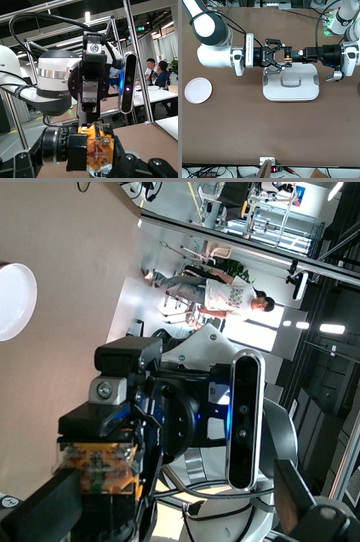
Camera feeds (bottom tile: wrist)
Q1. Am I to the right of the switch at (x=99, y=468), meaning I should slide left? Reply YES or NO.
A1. YES

